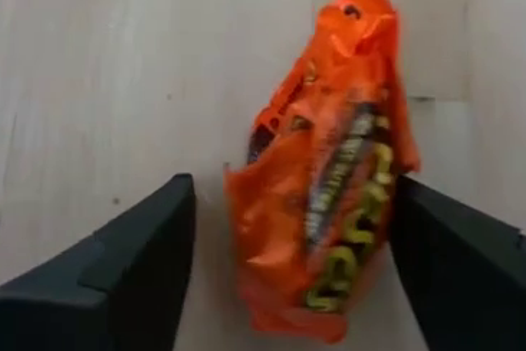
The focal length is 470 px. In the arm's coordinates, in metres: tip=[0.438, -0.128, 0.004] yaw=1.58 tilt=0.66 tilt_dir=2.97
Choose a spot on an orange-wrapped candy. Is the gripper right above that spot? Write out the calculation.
Orange-wrapped candy: pixel (325, 209)
Spot straight below the gripper: (292, 194)
Gap right in the picture ~ 0.001 m
Gap up in the picture ~ -0.005 m
Picture right, in the arm's axes = (cos(yaw), sin(yaw)) = (cos(1.58), sin(1.58)) = (-0.009, 1.000)
Picture up, in the arm's axes = (-sin(yaw), cos(yaw)) = (-1.000, -0.009)
Move = gap right * picture right + gap up * picture up = 0.001 * (-0.009, 1.000) + (-0.005) * (-1.000, -0.009) = (0.005, 0.001) m
New position = tip + move = (0.438, -0.128) + (0.005, 0.001) = (0.443, -0.127) m
Distance to move = sqrt(0.005**2 + 0.001**2) = 0.005 m
Lined up (within 0.02 m)? 0.005 < 0.02, so yes
